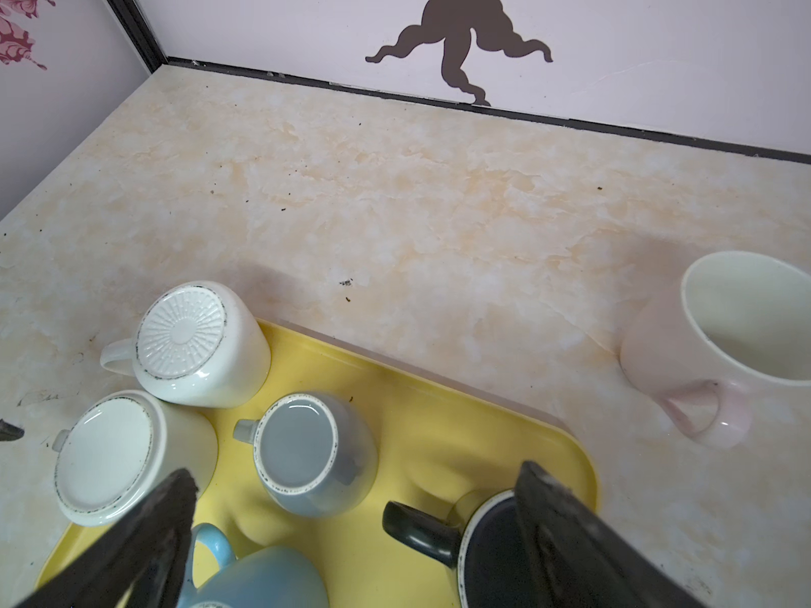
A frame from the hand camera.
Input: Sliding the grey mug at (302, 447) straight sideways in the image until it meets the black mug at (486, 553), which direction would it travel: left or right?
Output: Right
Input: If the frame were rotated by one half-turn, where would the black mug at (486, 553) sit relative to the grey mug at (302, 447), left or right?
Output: Left
